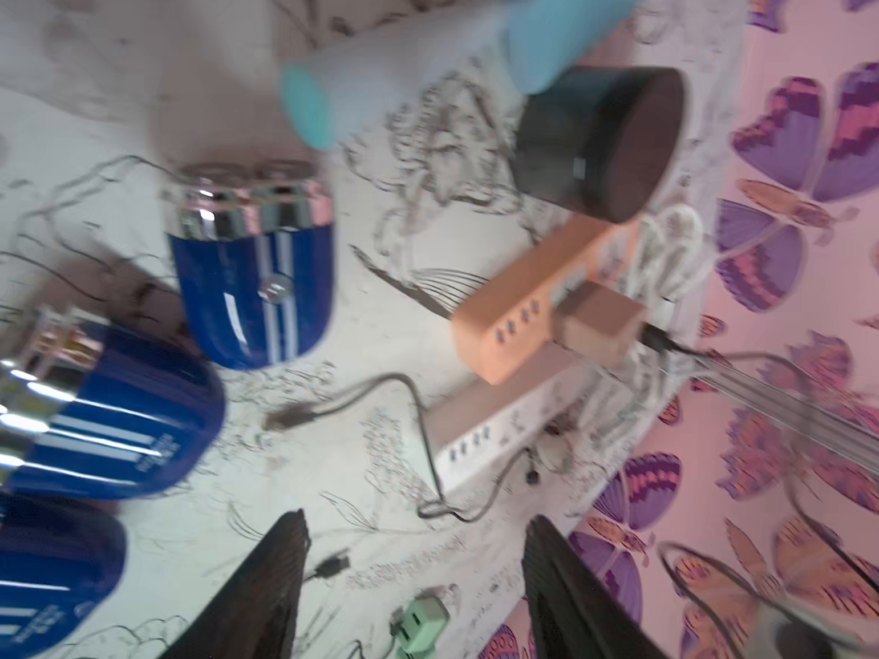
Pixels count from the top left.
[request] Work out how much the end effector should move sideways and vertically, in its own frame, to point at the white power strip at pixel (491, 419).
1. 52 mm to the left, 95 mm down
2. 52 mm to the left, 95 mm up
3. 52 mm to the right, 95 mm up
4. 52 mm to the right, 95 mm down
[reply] 4
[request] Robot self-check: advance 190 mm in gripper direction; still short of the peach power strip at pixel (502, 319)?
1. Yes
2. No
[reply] 2
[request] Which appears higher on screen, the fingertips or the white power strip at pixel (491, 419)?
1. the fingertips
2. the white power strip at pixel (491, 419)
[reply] 2
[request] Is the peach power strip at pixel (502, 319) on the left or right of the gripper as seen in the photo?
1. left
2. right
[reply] 2
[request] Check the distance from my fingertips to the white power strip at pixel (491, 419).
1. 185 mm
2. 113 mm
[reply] 1
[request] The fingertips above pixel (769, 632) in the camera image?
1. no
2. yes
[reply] 2
